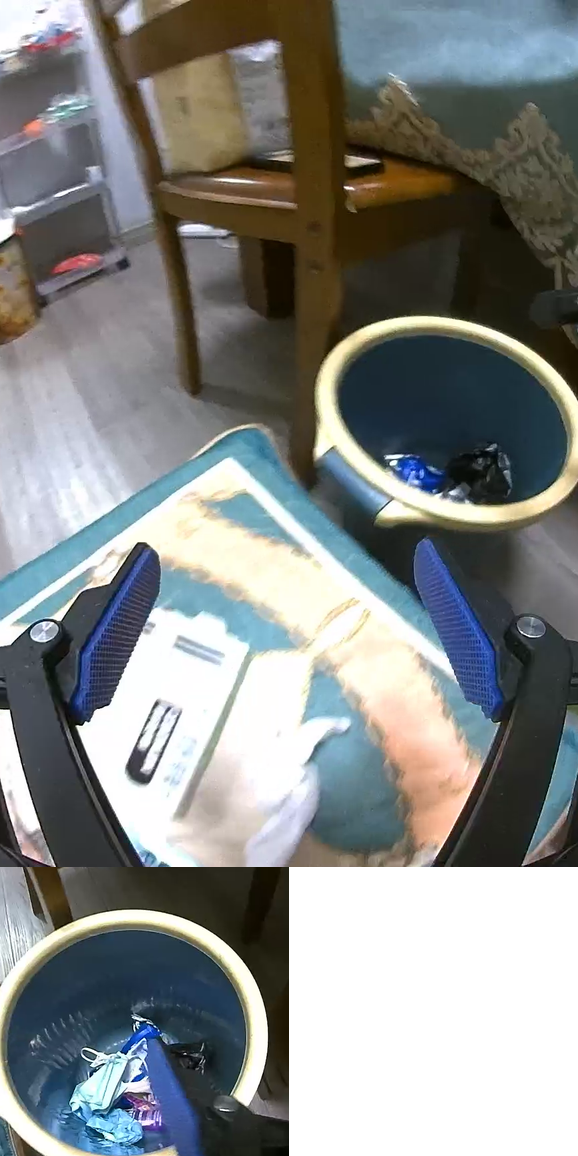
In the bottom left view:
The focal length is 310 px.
Query: Has the face mask at (104, 1082) got more than 20 centimeters of space between it and the camera?
Options: No | Yes
Result: Yes
Query: What is the Euclidean distance between the face mask at (104, 1082) and point (212, 1139)?
Options: 34.9 centimeters | 57.6 centimeters | 21.2 centimeters | 12.8 centimeters
Result: 34.9 centimeters
Query: In this picture, how far from the camera is point (222, 935)?
Options: 63.4 centimeters | 240.8 centimeters | 469.2 centimeters | 123.5 centimeters
Result: 63.4 centimeters
Query: Is the camera closer to point (36, 917) than to the blue bin at (251, 1002)?
Options: No | Yes
Result: No
